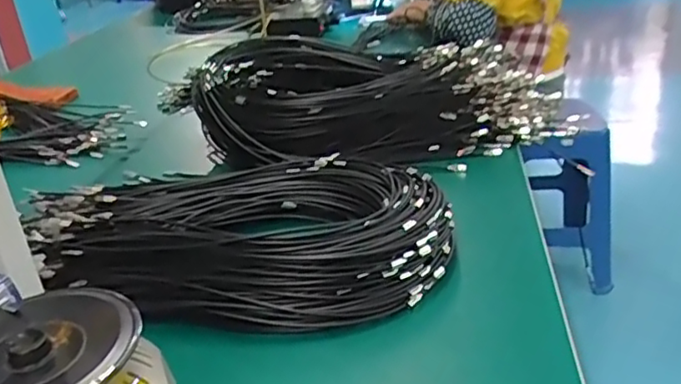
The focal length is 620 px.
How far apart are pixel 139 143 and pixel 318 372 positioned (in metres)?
0.706

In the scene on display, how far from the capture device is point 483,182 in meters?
0.852

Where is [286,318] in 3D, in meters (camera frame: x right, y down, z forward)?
(-0.048, 0.113, 0.557)

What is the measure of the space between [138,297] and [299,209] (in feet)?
0.723

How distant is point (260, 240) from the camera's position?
0.578 metres

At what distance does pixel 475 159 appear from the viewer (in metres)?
0.865

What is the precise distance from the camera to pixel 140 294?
23.73 inches

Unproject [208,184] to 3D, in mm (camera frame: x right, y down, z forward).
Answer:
(-167, -9, 783)

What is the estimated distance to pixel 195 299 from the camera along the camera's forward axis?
57.9 cm

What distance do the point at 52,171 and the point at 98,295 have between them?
675 millimetres

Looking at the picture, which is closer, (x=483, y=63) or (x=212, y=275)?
(x=212, y=275)

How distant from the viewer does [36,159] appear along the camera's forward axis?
3.301 feet

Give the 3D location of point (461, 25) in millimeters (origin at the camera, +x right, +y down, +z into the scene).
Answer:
(284, -392, 1461)

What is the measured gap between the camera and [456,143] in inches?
35.64

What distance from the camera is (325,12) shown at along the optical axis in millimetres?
1775

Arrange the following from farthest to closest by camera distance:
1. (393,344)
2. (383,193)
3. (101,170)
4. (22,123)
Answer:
(22,123)
(101,170)
(383,193)
(393,344)

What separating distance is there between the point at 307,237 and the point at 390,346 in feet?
0.410

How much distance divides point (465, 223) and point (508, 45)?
33.40 inches

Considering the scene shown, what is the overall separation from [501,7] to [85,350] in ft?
4.856

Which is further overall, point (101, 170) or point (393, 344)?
point (101, 170)

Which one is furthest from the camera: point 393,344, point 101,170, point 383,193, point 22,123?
point 22,123

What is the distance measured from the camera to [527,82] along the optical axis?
3.141 feet

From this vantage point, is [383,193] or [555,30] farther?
[555,30]
